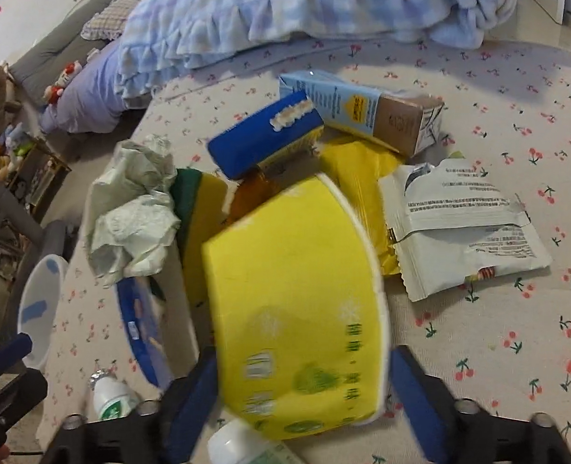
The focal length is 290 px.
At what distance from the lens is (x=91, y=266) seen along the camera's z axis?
152mm

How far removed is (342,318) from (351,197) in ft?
0.28

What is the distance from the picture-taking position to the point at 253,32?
10.41 inches

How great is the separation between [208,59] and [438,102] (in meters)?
0.32

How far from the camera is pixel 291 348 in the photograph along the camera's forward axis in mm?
101

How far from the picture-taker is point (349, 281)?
0.11 meters

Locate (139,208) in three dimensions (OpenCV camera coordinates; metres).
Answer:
(-0.077, -0.015, 0.137)

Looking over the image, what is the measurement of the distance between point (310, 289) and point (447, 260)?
77 mm

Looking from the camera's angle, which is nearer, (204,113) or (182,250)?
(182,250)

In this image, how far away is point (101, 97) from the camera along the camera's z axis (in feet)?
2.37

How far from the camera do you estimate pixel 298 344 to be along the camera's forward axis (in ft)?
0.33

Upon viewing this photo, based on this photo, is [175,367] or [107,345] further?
[107,345]

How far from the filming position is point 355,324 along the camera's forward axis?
0.10 metres

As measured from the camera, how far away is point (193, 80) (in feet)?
1.20

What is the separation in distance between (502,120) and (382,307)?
202 millimetres

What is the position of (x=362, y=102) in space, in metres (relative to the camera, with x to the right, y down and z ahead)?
(0.047, -0.085, 0.169)

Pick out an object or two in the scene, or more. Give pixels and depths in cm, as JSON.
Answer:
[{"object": "yellow paper bowl", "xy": [297, 303], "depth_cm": 10.5}, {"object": "light blue drink box", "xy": [353, 108], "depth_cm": 17.6}, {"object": "torn white snack wrapper", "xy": [464, 228], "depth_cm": 13.4}]

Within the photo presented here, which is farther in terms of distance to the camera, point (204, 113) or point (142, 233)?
point (204, 113)
